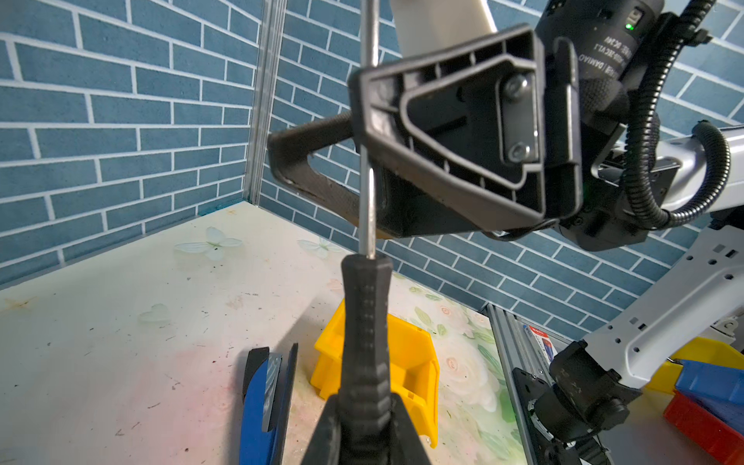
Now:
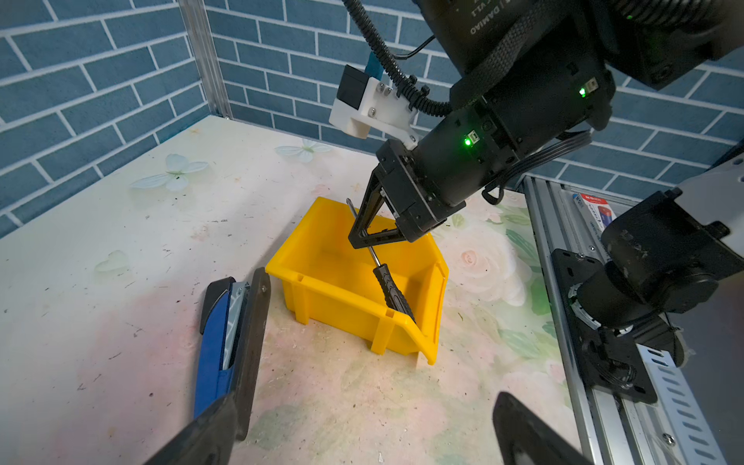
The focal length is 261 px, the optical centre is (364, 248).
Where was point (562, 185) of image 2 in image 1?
[514, 316]
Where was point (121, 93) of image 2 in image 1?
[188, 174]
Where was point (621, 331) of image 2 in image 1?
[568, 445]
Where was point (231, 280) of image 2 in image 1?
[268, 350]
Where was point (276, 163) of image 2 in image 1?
[298, 253]
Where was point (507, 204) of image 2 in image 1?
[476, 323]
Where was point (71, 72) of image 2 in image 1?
[164, 155]
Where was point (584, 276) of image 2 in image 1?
[537, 393]
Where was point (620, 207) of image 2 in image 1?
[557, 341]
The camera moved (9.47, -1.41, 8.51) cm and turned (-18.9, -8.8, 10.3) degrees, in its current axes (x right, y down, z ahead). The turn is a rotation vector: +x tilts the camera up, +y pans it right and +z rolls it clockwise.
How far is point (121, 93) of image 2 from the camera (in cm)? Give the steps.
In image 1: (188, 174)
Lens distortion: small, but non-square pixels can throw off triangulation
Depth by eye ≈ 44.9 cm
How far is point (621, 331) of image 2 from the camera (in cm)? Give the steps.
In image 1: (568, 445)
Lens distortion: small, but non-square pixels can throw off triangulation
Depth by eye ≈ 31.5 cm
